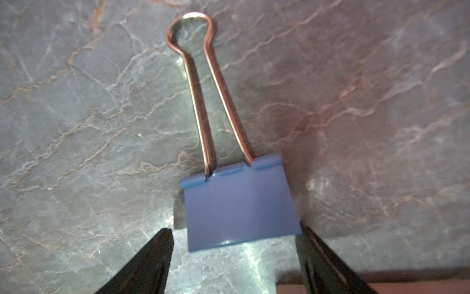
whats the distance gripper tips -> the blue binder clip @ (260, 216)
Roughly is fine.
0.03 m
